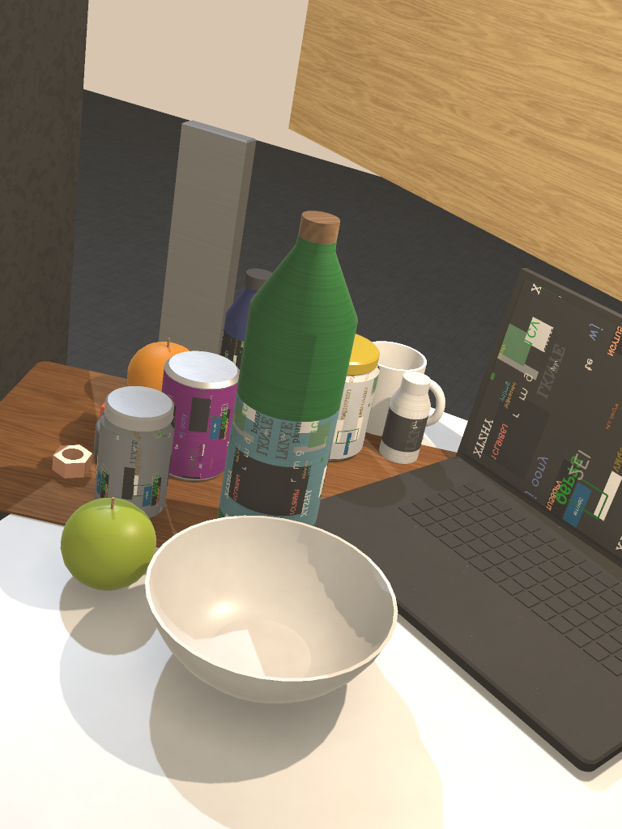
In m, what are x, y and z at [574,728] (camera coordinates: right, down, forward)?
(0.199, 0.237, 0.758)

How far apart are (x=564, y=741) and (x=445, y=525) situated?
0.881ft

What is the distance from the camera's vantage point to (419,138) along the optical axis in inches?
209.01

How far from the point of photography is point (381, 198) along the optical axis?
521.8 cm

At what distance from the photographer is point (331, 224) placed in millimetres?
758

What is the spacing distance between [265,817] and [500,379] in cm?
53.8

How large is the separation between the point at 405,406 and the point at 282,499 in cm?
26.0

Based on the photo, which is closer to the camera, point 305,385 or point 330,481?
point 305,385

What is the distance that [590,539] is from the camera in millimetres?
982

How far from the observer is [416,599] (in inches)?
33.97

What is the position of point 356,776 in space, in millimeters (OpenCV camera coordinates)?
(32, 253, 700)

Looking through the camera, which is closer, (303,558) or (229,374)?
(303,558)

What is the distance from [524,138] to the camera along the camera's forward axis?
4738 mm

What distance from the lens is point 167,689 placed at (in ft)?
2.434

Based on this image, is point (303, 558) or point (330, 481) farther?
point (330, 481)

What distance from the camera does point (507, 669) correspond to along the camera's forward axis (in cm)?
80.3

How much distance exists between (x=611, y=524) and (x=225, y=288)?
1690 millimetres

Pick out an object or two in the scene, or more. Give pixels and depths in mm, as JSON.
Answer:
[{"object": "bottle", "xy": [406, 419], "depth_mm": 1059}, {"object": "jar", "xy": [135, 448], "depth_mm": 865}]
